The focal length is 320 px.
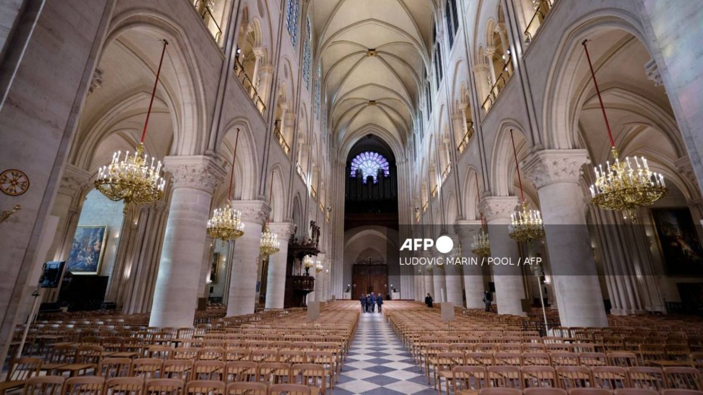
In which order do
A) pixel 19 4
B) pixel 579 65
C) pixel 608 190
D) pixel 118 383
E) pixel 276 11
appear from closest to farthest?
pixel 118 383 < pixel 19 4 < pixel 608 190 < pixel 579 65 < pixel 276 11

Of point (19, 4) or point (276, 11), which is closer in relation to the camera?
point (19, 4)

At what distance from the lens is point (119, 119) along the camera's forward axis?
12.1 m

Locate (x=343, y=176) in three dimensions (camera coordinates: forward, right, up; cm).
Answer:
(3362, -84, 224)

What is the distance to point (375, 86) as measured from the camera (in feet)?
96.0

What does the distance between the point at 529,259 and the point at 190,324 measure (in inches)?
458

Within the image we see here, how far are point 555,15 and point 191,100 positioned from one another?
883 cm

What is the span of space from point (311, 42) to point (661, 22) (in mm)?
19535

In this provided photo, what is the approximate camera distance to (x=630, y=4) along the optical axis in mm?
5141

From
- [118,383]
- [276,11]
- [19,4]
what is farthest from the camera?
[276,11]

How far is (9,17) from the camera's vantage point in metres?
3.36

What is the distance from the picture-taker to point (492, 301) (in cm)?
1845

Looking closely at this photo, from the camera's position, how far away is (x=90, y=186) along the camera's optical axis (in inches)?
629

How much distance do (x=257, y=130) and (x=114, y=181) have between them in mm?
6098

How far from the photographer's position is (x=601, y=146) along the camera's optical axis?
46.1 ft

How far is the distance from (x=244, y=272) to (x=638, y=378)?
9776 mm

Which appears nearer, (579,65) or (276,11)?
(579,65)

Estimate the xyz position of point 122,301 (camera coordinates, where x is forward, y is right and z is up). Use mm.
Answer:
(15953, -11570, -5260)

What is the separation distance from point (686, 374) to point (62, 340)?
8.87 metres

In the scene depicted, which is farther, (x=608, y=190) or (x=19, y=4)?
(x=608, y=190)

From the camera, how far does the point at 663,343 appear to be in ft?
15.7

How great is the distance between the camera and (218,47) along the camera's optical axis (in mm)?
8461

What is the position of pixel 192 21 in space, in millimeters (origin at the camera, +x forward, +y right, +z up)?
(7371, -3707, 4110)
